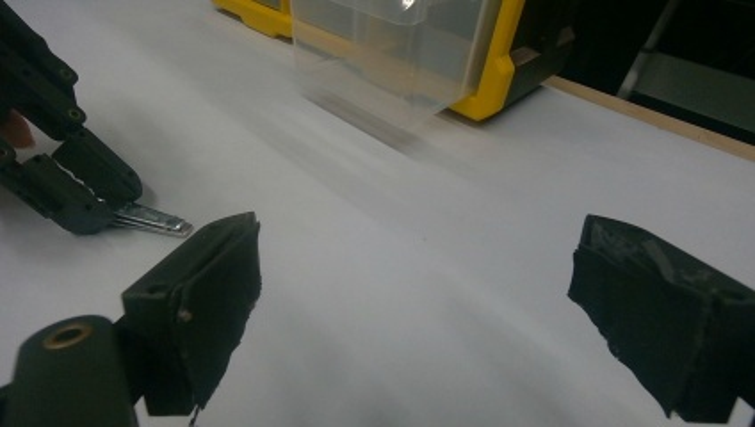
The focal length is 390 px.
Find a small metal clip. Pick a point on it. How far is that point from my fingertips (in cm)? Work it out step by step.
Where the fingertips would meet: at (407, 235), depth ≈ 11.2 cm
Small metal clip: at (138, 217), depth ≈ 19.3 cm
Ahead = object depth − fingertip depth = 19.3 − 11.2 = 8.1 cm
Right of the fingertips ≈ -12.9 cm
Down from the fingertips ≈ -0.4 cm
Total distance = √(ahead² + right² + down²) = √(8.1² + (-12.9)² + (-0.4)²) = 15.2 cm
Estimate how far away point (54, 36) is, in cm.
37.0
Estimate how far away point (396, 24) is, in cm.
21.5
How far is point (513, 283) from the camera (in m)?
0.193
